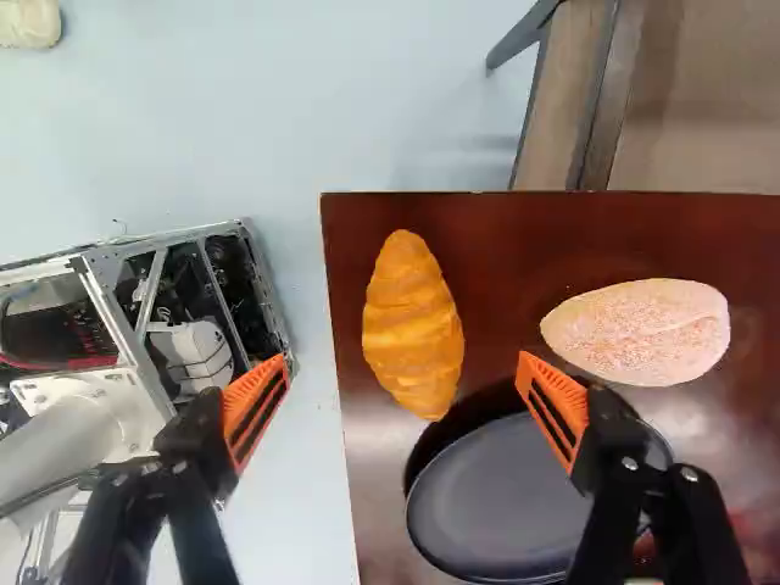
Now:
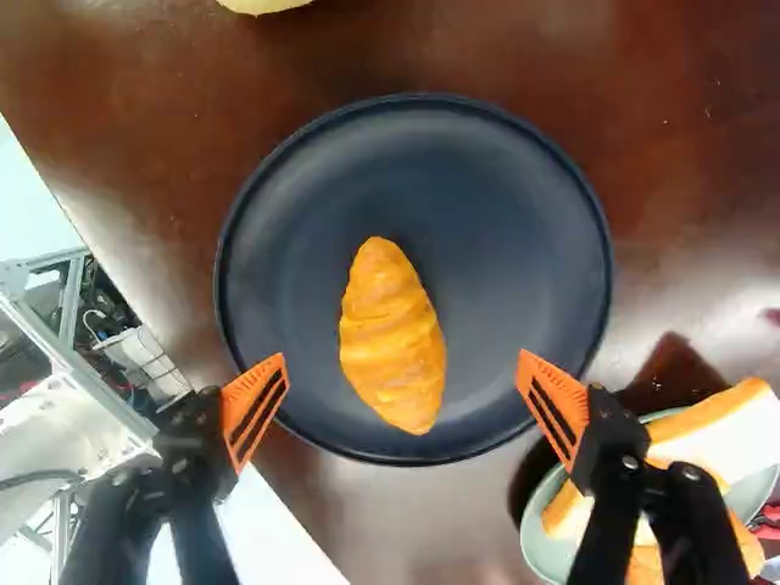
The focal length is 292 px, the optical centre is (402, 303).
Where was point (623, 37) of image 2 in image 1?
[727, 402]
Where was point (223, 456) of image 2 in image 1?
on the gripper
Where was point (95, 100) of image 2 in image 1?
hidden
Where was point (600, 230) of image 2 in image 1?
hidden
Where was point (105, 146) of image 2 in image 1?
hidden
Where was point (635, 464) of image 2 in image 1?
on the gripper
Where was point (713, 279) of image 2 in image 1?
hidden
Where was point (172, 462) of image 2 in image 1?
on the gripper
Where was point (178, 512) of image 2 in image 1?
on the gripper
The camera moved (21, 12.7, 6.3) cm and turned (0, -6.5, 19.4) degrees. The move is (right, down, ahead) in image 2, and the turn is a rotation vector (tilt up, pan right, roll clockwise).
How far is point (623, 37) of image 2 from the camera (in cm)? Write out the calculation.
In image 1: (727, 402)
Lens distortion: too large to triangulate
Estimated depth: about 15.2 cm
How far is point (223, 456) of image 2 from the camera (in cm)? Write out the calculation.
In image 1: it moves with the camera, so can't triangulate
Estimated depth: about 11.5 cm
